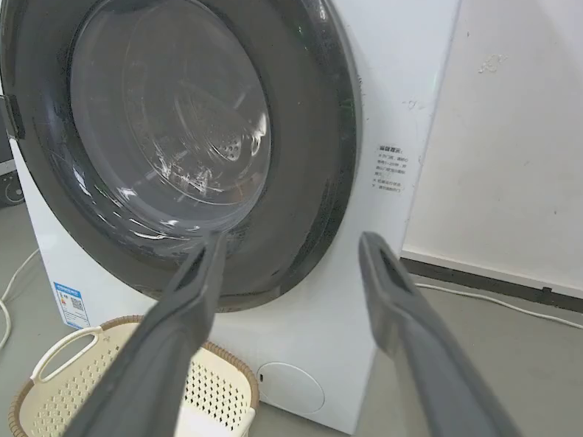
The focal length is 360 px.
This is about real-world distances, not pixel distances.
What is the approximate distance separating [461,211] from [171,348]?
0.945m

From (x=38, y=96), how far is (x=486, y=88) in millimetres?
834

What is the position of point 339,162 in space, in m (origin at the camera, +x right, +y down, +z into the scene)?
(0.045, -0.053, 0.341)

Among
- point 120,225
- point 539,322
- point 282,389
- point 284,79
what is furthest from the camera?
point 539,322

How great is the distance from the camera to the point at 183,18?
1.294ft

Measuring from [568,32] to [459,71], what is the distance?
0.204 meters

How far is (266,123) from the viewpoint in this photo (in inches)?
16.76

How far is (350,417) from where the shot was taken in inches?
21.93

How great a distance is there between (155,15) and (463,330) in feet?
2.800

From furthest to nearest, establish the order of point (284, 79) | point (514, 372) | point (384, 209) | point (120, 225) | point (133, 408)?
point (514, 372)
point (120, 225)
point (384, 209)
point (284, 79)
point (133, 408)

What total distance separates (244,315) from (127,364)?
1.579 feet

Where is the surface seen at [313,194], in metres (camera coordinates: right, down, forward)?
(0.023, -0.024, 0.372)

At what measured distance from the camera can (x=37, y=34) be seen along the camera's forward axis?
43.3 cm

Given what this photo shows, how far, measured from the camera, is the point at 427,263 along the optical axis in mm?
985

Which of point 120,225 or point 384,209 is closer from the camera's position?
point 384,209

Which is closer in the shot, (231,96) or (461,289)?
(231,96)

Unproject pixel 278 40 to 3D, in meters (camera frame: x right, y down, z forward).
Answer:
(-0.012, -0.165, 0.334)

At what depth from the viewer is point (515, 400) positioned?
2.212 ft

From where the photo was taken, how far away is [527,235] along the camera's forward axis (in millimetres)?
872

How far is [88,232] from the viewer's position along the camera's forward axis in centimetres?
52.5

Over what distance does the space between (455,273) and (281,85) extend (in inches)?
31.76

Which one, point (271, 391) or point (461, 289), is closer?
point (271, 391)

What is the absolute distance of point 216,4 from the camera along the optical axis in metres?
0.350
